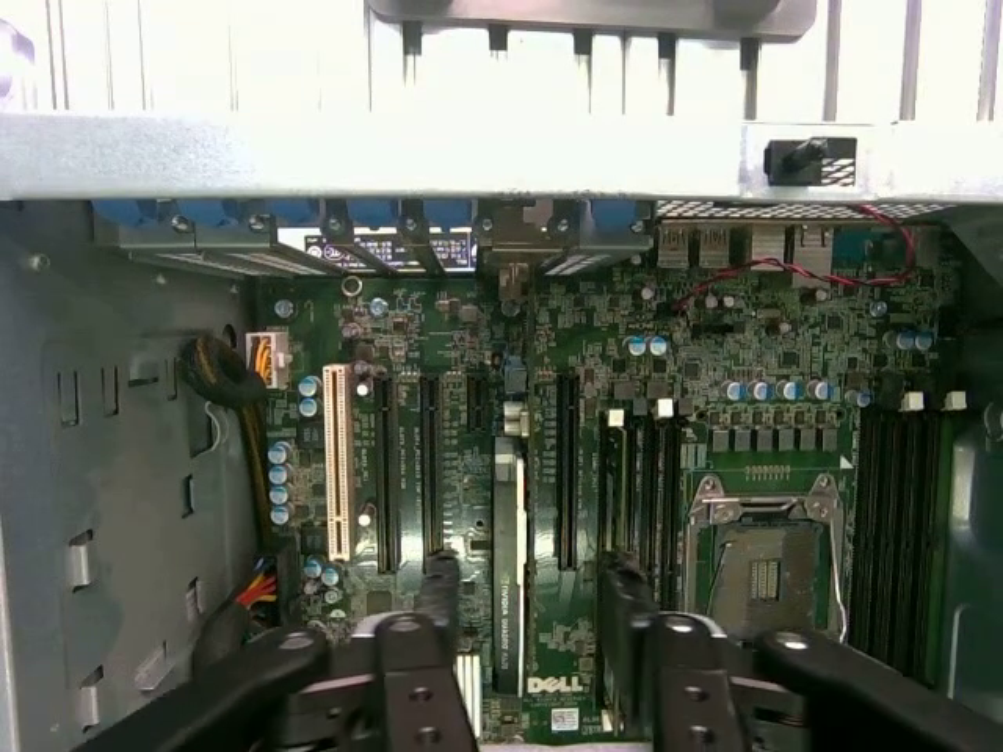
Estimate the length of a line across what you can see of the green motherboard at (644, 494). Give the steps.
Real span ≈ 27.1 cm
Opposite edges: (281, 522), (859, 478)
Apparent span = √((859 - 281)² + (522 - 478)²) = 580 px
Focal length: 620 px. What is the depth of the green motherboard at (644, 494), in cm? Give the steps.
Depth = focal length × real span / apparent span = 620 × 27.1 / 580 = 29.0 cm
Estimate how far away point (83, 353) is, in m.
0.16
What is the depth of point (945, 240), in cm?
28.1
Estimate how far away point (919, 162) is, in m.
0.13
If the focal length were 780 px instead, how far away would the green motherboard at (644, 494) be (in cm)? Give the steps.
Depth = focal length × real span / apparent span = 780 × 27.1 / 580 = 36.4 cm
